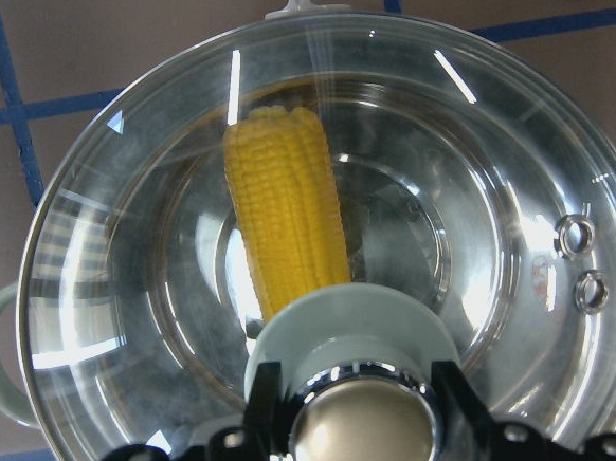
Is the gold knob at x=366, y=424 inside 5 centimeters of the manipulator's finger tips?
yes
